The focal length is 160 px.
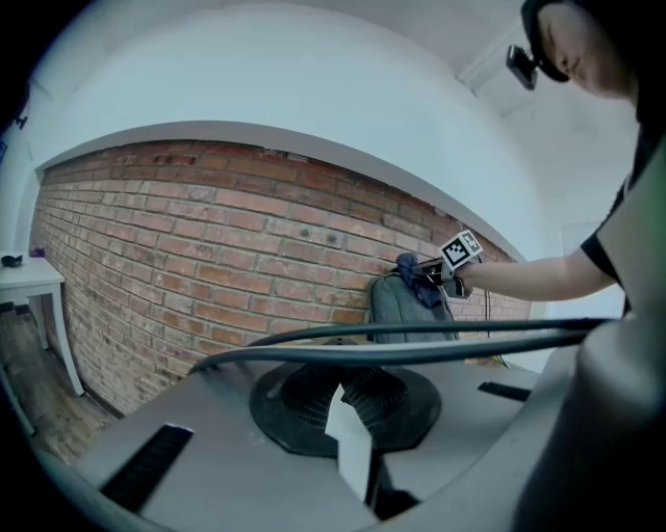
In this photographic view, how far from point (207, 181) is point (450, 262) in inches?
28.83

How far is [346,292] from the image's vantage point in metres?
0.494

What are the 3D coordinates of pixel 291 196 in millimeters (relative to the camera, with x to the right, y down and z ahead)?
(-128, -209, 454)

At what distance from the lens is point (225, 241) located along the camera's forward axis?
407 mm

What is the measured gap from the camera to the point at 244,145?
1.343ft

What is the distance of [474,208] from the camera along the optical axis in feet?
1.513

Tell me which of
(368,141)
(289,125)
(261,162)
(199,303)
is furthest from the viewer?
(261,162)

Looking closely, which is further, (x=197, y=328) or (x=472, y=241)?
(x=197, y=328)

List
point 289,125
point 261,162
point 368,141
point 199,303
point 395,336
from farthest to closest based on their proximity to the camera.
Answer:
point 261,162, point 199,303, point 368,141, point 289,125, point 395,336

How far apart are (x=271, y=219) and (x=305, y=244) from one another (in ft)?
0.419

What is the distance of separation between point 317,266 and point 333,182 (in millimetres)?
283

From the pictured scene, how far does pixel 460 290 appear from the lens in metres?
0.336

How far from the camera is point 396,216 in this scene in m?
0.541

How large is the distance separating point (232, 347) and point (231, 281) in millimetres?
211

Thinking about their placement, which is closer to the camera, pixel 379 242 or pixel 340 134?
pixel 340 134

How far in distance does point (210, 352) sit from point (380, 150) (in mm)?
789

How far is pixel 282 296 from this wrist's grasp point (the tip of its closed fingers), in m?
0.374

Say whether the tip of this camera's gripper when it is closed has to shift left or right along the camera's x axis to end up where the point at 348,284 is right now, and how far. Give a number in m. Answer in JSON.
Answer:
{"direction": "right", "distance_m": 0.039}

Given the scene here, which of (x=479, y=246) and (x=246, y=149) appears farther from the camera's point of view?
(x=246, y=149)

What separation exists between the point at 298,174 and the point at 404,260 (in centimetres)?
43.3

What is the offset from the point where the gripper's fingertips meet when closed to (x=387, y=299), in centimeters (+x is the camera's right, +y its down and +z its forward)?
(13.1, 3.7, 27.5)

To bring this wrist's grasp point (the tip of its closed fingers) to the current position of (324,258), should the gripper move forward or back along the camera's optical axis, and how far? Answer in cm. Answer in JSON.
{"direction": "forward", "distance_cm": 36.9}

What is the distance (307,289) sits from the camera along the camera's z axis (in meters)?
0.465

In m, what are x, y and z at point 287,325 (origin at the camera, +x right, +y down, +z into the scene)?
(-0.139, 0.187, 0.449)

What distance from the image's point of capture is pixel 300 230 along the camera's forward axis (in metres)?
0.461

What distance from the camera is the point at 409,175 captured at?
0.403m

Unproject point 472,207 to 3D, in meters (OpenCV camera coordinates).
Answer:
(0.528, -0.218, 0.459)
